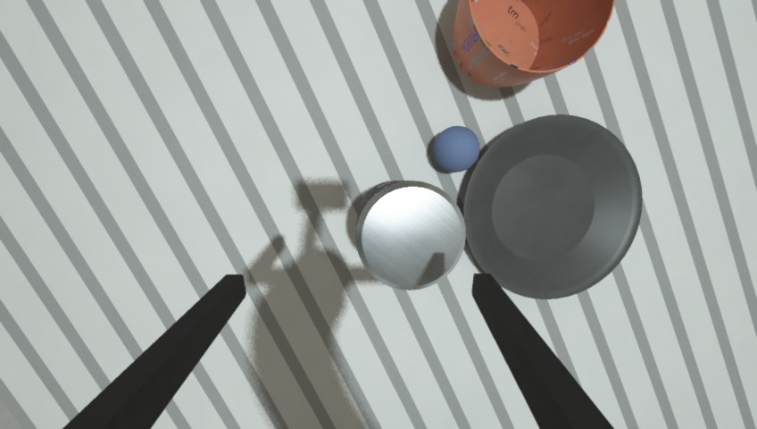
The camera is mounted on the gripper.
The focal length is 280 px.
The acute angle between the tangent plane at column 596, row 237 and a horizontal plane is 28°.
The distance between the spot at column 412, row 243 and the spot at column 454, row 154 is 10.6 centimeters.
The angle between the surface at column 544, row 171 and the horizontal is 0°.
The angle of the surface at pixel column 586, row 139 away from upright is 62°.
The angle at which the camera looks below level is 82°.
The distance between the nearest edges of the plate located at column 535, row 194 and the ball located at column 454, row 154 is 0.5 centimeters.
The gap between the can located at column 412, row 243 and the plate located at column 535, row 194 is 3.0 centimeters.
